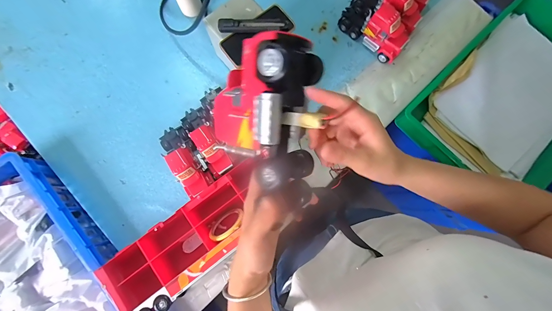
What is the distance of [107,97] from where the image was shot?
73.4 cm

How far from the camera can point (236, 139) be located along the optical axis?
11.00 inches

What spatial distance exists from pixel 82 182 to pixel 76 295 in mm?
275

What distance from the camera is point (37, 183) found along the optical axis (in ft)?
2.05

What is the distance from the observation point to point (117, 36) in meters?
0.78

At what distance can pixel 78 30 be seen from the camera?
777mm

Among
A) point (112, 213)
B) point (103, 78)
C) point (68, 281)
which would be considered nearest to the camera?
point (68, 281)

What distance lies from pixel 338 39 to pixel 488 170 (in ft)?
1.84

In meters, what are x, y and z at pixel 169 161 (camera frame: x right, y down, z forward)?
(-0.249, 0.015, 0.589)

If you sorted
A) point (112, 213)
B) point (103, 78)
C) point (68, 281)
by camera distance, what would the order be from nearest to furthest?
point (68, 281) → point (112, 213) → point (103, 78)

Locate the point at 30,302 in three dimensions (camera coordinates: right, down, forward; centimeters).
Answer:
(-66.5, 39.9, 68.7)

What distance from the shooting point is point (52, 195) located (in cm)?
63.6

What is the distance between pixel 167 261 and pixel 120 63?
1.916 ft

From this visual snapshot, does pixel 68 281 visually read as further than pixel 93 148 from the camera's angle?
No

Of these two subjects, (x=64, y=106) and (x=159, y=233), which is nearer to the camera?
(x=159, y=233)

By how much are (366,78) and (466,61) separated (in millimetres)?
266

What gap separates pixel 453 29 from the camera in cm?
75.5

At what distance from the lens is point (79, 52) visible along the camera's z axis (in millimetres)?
764

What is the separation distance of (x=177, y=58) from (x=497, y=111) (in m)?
0.97

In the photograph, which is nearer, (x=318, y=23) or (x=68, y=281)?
(x=68, y=281)

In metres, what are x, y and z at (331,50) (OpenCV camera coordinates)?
(0.167, -0.314, 0.757)

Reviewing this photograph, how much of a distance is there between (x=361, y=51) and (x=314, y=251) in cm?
59.3

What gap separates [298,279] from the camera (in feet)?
1.27
